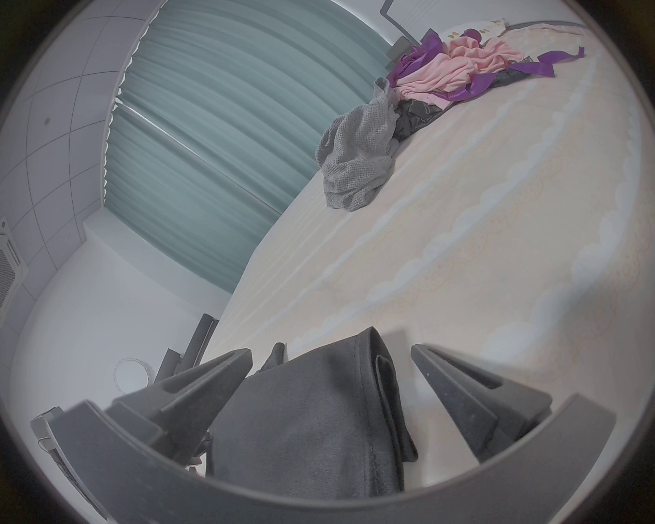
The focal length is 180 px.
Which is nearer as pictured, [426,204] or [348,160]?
[426,204]

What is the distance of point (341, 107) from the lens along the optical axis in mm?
1052

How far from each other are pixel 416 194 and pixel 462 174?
49 mm

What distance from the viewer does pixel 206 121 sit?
1.042 m

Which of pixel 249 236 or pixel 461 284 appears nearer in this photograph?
pixel 461 284

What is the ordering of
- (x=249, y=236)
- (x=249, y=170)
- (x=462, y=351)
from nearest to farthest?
(x=462, y=351) → (x=249, y=170) → (x=249, y=236)

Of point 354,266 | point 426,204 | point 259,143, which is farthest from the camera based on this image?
point 259,143

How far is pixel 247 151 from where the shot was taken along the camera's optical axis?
125.4cm

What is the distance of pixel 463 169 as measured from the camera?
0.122 metres

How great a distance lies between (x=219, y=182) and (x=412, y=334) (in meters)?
1.865

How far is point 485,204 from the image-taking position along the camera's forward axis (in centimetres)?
9.2

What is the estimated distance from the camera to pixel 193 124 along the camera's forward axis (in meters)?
1.040

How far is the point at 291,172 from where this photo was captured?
1381mm

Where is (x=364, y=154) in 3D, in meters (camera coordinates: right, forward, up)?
(0.053, 0.221, 0.152)

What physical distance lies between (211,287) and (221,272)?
0.375 meters

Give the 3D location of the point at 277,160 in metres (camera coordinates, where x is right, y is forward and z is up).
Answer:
(-0.415, 1.316, 0.848)

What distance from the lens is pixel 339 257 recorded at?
0.715 ft

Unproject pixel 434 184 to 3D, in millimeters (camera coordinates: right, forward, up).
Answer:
(103, 145, 75)

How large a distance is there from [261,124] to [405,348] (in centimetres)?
163.4

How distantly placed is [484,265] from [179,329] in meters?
2.811

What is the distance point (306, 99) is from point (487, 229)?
152.6 cm

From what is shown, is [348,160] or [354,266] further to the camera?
[348,160]

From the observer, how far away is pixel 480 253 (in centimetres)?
8.4
